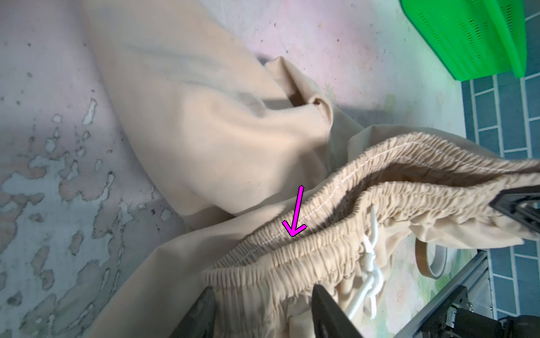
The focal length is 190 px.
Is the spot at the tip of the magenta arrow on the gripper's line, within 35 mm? Yes
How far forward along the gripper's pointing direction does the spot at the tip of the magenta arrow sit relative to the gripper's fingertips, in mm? 28 mm
